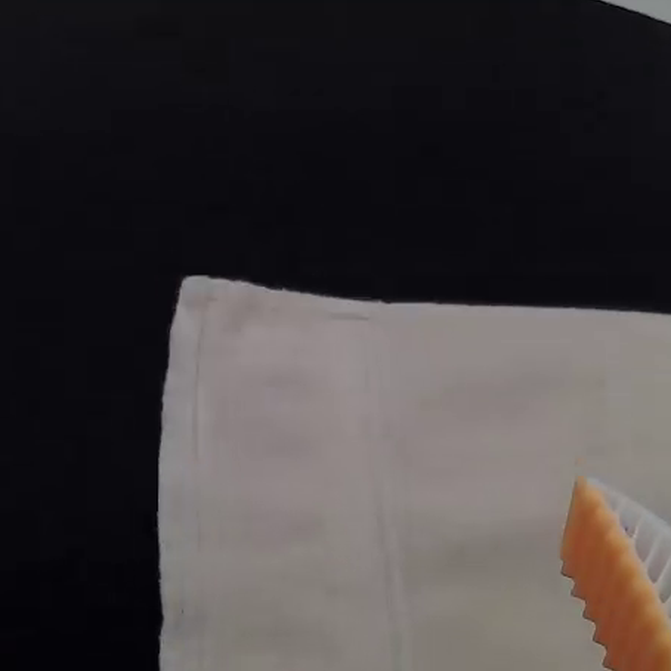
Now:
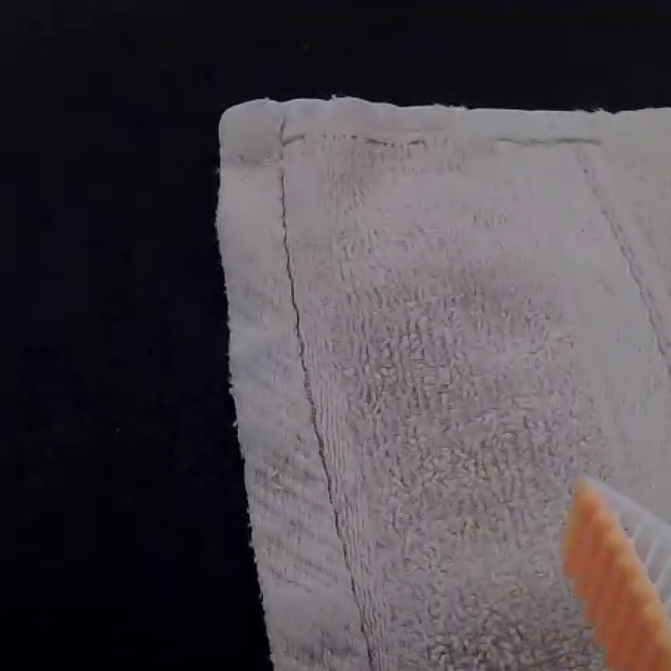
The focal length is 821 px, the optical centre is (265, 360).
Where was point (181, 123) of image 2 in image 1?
[157, 282]
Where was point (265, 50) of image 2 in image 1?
[206, 249]
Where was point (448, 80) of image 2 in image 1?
[295, 281]
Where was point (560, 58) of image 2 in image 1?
[365, 274]
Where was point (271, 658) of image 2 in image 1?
[155, 515]
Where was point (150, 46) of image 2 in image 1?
[149, 234]
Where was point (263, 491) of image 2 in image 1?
[164, 450]
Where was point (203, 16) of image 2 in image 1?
[179, 222]
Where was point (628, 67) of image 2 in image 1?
[407, 281]
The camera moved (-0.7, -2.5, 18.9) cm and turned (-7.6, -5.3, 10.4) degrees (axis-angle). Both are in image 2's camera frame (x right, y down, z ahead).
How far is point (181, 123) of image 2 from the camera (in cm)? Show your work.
Match in image 1: (157, 282)
Lens distortion: too large to triangulate
Depth ≈ 17.1 cm
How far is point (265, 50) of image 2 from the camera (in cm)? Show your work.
Match in image 1: (206, 249)
Lens distortion: too large to triangulate
Depth ≈ 18.3 cm
